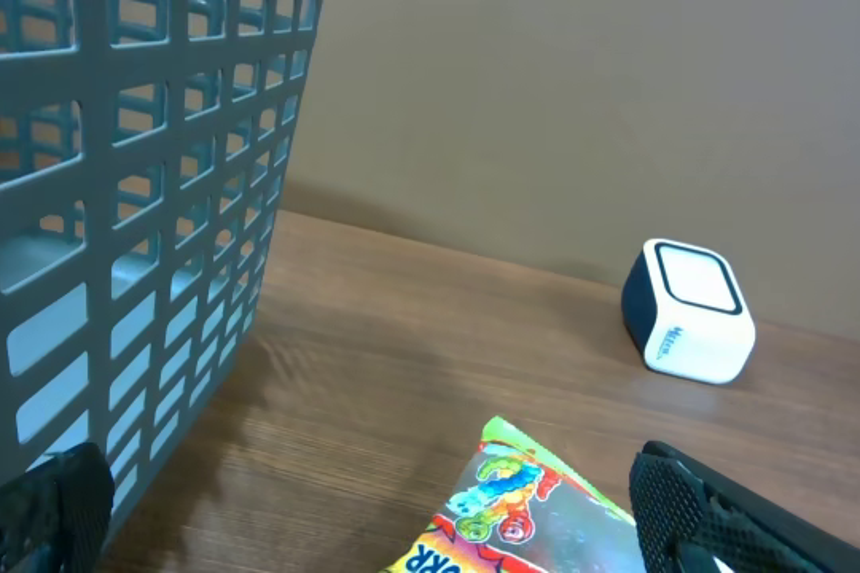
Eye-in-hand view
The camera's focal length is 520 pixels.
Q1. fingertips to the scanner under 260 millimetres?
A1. No

